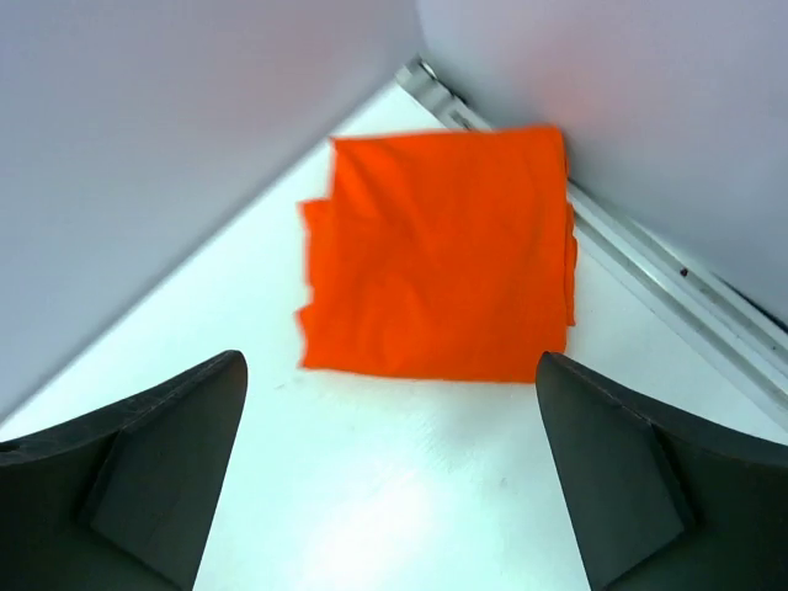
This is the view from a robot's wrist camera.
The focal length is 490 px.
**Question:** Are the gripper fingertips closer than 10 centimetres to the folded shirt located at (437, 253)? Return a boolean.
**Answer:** False

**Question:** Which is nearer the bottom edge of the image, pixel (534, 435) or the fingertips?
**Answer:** Pixel (534, 435)

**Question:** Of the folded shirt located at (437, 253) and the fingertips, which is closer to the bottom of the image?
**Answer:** The fingertips

